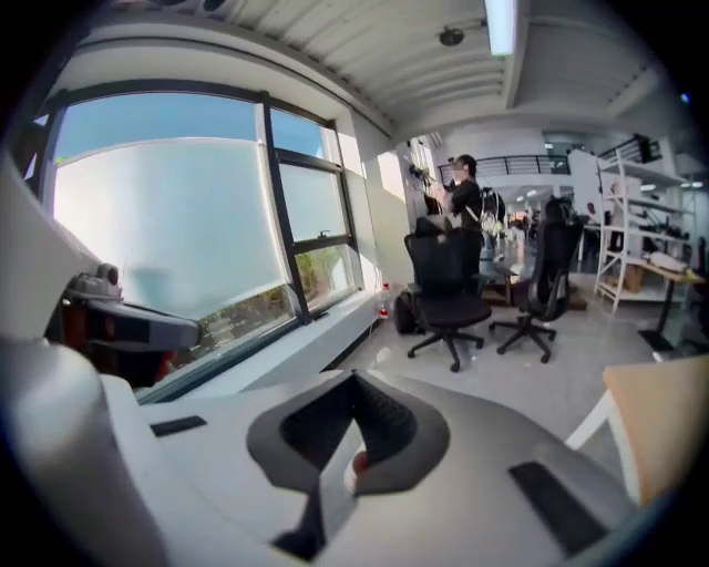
Question: i need the depth for the surface at [476, 364]
(Unit: centimetres) Roughly is fine. Don't use digits.
Answer: One hundred three centimetres.

Question: what is distance of the surface at [321, 179] to the camera
(Unit: centimetres) Roughly is fine. Don't use digits.
Answer: One hundred fifty-three centimetres.

Question: please estimate depth for the surface at [362, 250]
(Unit: centimetres) Roughly is fine. Don't use digits.
Answer: One hundred ninety centimetres.

Question: camera distance: the surface at [348, 333] less than the surface at [221, 339]?
Answer: No.

Question: distance camera the surface at [228, 322]
(Unit: centimetres) Roughly is fine. Don't use digits.
Answer: One hundred two centimetres.

Question: What depth would a depth sensor at the camera report for the surface at [214, 197] (centimetres)? Roughly is fine. Don't use digits.
Answer: Eighty-four centimetres.

